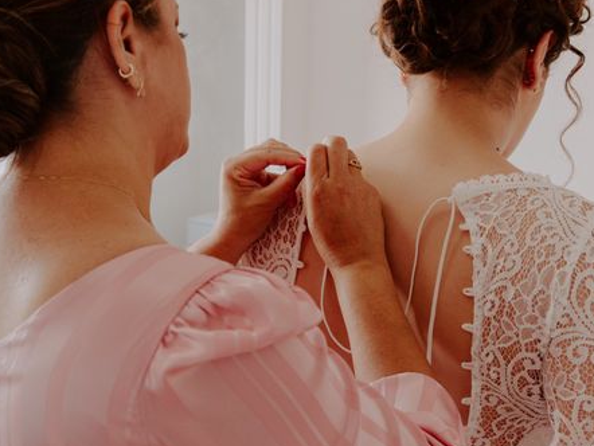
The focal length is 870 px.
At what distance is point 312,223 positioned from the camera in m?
1.00

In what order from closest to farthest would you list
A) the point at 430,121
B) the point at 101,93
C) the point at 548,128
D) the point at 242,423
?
the point at 242,423
the point at 101,93
the point at 430,121
the point at 548,128

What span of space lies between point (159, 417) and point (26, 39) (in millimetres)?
338

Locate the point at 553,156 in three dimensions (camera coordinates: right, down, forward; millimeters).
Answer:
(582, -151, 2016)

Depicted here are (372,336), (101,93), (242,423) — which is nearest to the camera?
(242,423)

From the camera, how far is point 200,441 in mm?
634

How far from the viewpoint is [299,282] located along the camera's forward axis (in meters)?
1.15

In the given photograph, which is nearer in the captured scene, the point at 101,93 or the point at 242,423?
the point at 242,423

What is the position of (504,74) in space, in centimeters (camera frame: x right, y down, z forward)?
(25, -18, 108)

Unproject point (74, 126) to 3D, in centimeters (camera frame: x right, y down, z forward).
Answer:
(-20, -8, 77)

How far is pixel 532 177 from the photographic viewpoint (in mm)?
996

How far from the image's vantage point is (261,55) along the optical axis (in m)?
2.08

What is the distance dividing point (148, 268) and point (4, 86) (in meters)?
0.20

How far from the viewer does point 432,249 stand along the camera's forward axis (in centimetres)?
102

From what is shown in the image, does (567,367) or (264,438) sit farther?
(567,367)

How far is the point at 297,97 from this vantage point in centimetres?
222

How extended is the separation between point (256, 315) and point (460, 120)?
1.68 ft

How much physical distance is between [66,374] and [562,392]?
1.82 ft

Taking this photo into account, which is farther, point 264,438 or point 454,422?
point 454,422

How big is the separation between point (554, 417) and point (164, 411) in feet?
1.68

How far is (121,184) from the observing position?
2.51 feet

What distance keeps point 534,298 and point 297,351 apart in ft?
1.25

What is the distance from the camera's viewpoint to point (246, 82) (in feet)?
6.87
